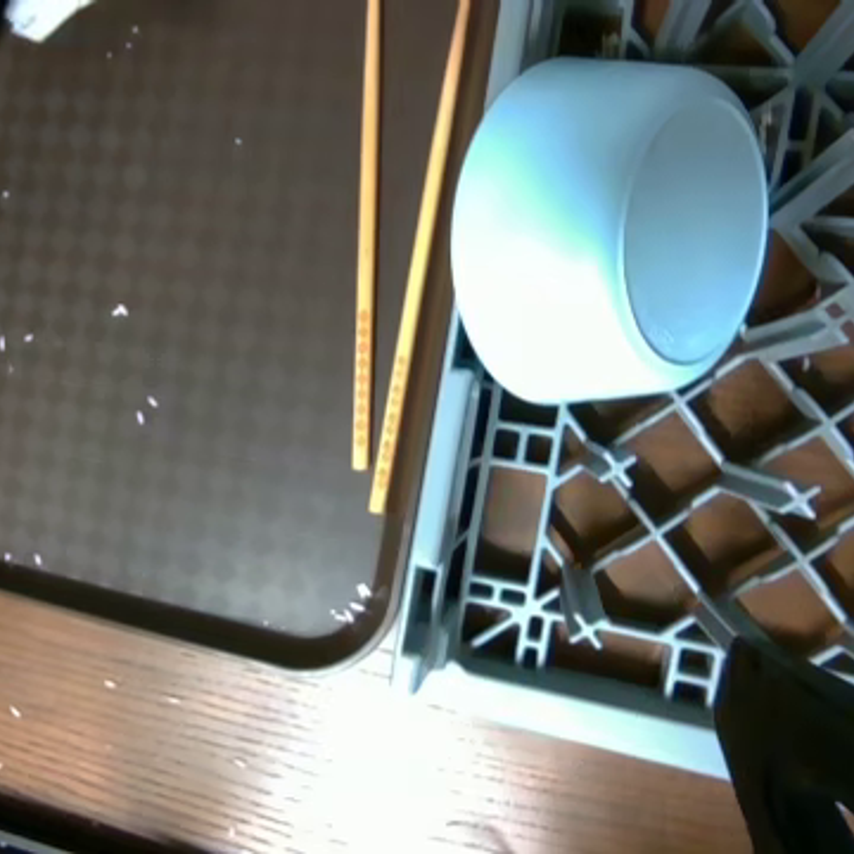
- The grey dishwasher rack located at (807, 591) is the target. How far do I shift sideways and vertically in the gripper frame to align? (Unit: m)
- right by 0.191 meters / down by 0.116 meters
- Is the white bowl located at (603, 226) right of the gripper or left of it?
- right
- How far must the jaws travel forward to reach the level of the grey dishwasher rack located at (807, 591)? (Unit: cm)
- 17.8 centimeters
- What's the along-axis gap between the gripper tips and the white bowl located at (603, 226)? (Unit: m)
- 0.146 meters
